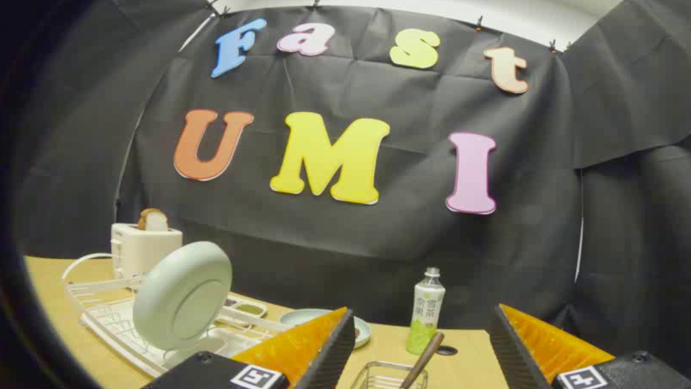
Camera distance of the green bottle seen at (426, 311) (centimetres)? 45.7
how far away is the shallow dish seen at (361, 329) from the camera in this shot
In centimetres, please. 53.3
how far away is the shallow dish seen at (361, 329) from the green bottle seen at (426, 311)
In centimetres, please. 16.6
